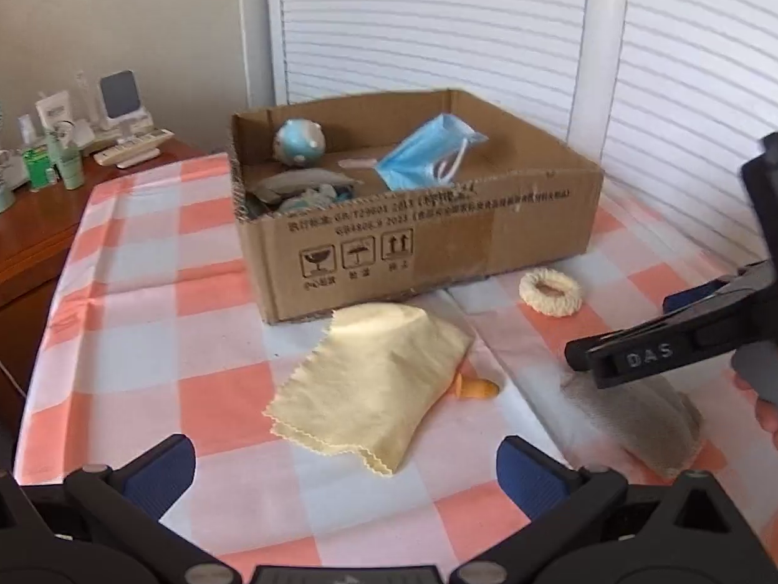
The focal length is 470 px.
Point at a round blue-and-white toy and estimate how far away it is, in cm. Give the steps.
Location: (300, 145)
Opposite edges: (273, 142), (325, 142)
Apparent size = 325 - 273 = 52 px
Actual size ≈ 4.8 cm
Distance = focal length * actual size / apparent size = 470 * 4.8 / 52 = 43.4 cm
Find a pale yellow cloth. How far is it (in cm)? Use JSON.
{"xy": [366, 387], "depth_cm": 23.9}
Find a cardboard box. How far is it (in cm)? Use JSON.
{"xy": [518, 204], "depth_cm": 27.4}
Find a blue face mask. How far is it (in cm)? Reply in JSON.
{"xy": [421, 161], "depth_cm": 34.8}
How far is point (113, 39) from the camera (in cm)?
71.6
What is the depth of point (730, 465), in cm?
18.7
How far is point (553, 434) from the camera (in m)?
0.22
